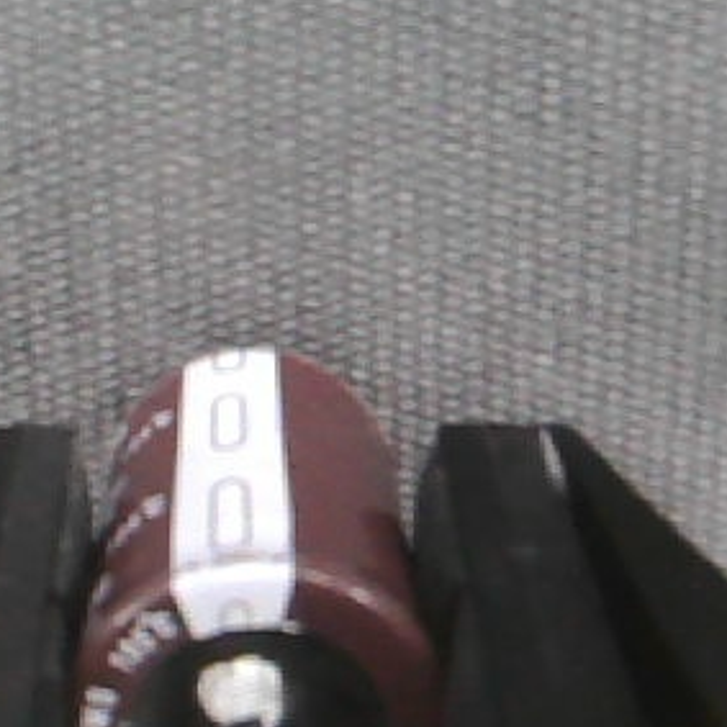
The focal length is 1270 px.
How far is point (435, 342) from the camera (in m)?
0.127
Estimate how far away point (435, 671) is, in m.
0.090
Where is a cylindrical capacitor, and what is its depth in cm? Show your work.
Position in the image: (258, 666)
Edges: (93, 592), (412, 592)
Span in pixels = 412 - 93 = 319 px
Physical span ≈ 2.3 cm
Depth = focal length × physical span / span in pixels = 1270 × 2.3 / 319 = 9.2 cm
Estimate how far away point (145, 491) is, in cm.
10.0
